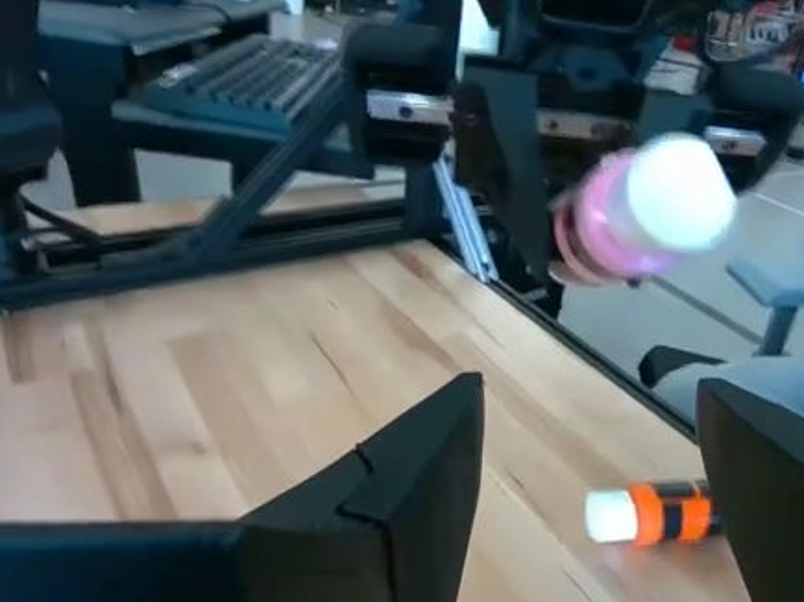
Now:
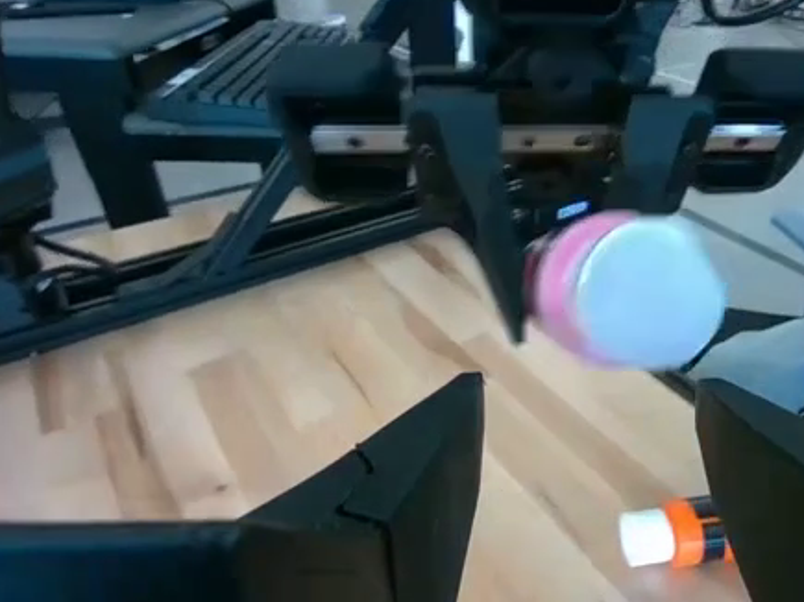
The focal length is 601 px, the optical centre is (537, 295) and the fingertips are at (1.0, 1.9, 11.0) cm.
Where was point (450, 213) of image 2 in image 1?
[480, 181]
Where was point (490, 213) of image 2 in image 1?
[525, 172]
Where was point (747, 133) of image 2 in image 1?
[735, 138]
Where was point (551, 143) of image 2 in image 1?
[571, 129]
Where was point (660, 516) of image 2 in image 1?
[625, 497]
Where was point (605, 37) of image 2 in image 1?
[624, 44]
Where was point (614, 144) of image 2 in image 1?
[621, 135]
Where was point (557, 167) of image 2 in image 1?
[571, 154]
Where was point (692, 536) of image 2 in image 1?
[653, 516]
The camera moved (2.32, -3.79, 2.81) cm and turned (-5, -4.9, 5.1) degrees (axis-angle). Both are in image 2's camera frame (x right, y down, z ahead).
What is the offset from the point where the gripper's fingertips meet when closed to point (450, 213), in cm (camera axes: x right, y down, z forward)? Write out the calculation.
In image 1: (480, 181)
Lens distortion: small
Without the rotation = (480, 181) rotated by (5, 4.9, -5.1) degrees = (518, 130)
Shift in y = 130 - 213 = -83 px
Pixels from centre = 130 - 295 = -165 px
Depth = (focal length × move down - pixels from centre × move ahead) / shift = (601 × (-3.79) - (-165) × 2.81) / (-83) = (-2277.79 - (-463.65)) / (-83) = -1814.14 / (-83) = 21.9 cm
Right of the camera = (x - centre x) × depth / focal length = (450 - 537) × 21.9 / 601 = -3.2 cm
Down from the camera = (y - centre y) × depth / focal length = (213 - 295) × 21.9 / 601 = -3.0 cm
From the fingertips = (right, down, depth) - fingertips = (-3.2, -3.0, 21.9) - (1.0, 1.9, 11.0) = (-4.2, -4.9, 10.9) cm
If I closed now, would that point be between the fingertips? no
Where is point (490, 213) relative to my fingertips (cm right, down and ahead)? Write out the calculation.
In image 1: (525, 172)
Lens distortion: small
Without the rotation = (525, 172) rotated by (5, 4.9, -5.1) degrees = (563, 115)
Shift in y = 115 - 213 = -98 px
Pixels from centre = 115 - 295 = -180 px
Depth = (focal length × move down - pixels from centre × move ahead) / shift = (601 × (-3.79) - (-180) × 2.81) / (-98) = (-2277.79 - (-505.8)) / (-98) = -1771.99 / (-98) = 18.1 cm
Right of the camera = (x - centre x) × depth / focal length = (490 - 537) × 18.1 / 601 = -1.4 cm
Down from the camera = (y - centre y) × depth / focal length = (213 - 295) × 18.1 / 601 = -2.5 cm
From the fingertips = (right, down, depth) - fingertips = (-1.4, -2.5, 18.1) - (1.0, 1.9, 11.0) = (-2.4, -4.4, 7.1) cm
If I closed now, would that point be between the fingertips? no
